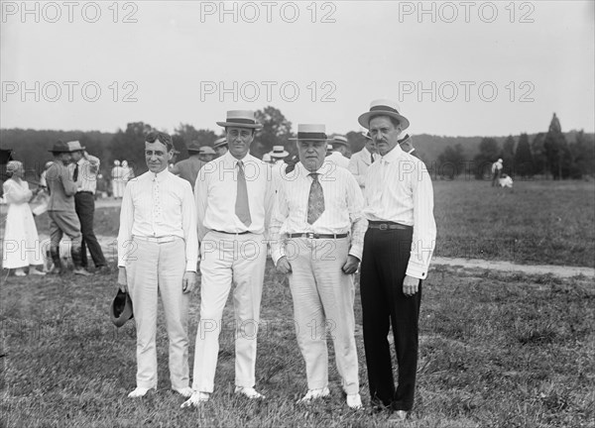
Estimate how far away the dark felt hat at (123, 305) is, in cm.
477.3
